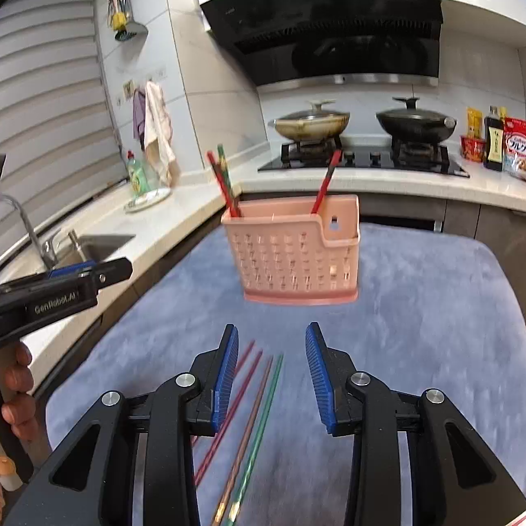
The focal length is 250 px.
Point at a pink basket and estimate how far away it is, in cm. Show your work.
Position in the image: (293, 255)
Opposite edges: (233, 254), (358, 248)
Size in pixels = √((358 − 233)² + (254 − 248)²) = 125 px
Real size ≈ 17.9 cm
Depth = focal length × real size / size in pixels = 250 × 17.9 / 125 = 35.8 cm
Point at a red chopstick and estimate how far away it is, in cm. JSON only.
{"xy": [334, 161], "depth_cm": 31.6}
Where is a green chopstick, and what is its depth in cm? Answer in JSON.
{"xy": [244, 482], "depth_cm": 18.9}
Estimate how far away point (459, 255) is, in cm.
41.1
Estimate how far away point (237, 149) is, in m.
1.044
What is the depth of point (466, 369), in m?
0.233
